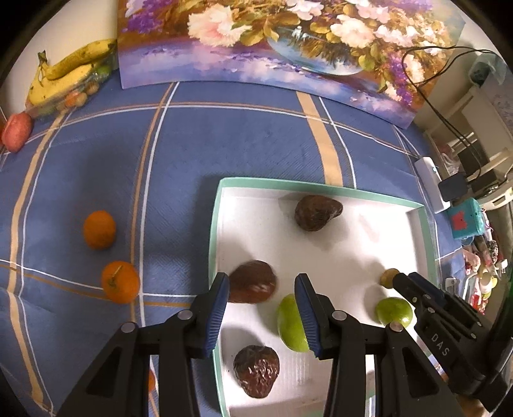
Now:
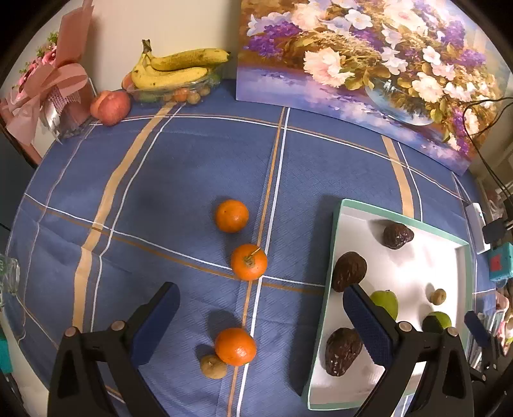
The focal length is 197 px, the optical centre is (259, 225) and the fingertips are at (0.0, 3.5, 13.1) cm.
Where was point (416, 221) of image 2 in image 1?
[343, 189]
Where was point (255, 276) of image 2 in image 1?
[126, 297]
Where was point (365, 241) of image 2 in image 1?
[270, 227]
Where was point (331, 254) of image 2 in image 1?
[212, 254]
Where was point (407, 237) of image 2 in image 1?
[331, 211]
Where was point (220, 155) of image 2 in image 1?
[93, 158]
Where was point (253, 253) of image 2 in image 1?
[115, 274]
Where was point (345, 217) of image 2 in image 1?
[235, 200]
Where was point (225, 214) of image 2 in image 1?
[87, 229]
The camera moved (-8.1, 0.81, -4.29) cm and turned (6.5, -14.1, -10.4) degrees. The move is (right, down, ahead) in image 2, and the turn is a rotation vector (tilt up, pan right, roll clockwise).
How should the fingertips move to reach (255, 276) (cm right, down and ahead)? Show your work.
Same point in image 1: (126, 297)
Lens distortion: too large to triangulate
Depth by eye ≈ 18.4 cm
Right of the camera = (x − centre x) × depth / focal length = (255 − 259) × 18.4 / 197 = -0.4 cm
Down from the camera = (y − centre y) × depth / focal length = (276 − 225) × 18.4 / 197 = 4.8 cm
From the fingertips = (right, down, depth) − fingertips = (-0.4, 4.8, 18.4) − (0.0, 3.5, 13.1) = (-0.4, 1.3, 5.3) cm
If I closed now, would that point be between the fingertips? no
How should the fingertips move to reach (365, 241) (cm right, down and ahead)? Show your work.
Same point in image 1: (270, 227)
Lens distortion: too large to triangulate
Depth by eye ≈ 22.1 cm
Right of the camera ≈ 13.4 cm
Down from the camera ≈ 2.0 cm
From the fingertips = (right, down, depth) − fingertips = (13.4, 2.0, 22.1) − (0.0, 3.5, 13.1) = (13.4, -1.5, 9.0) cm
If I closed now, would that point be between the fingertips? no
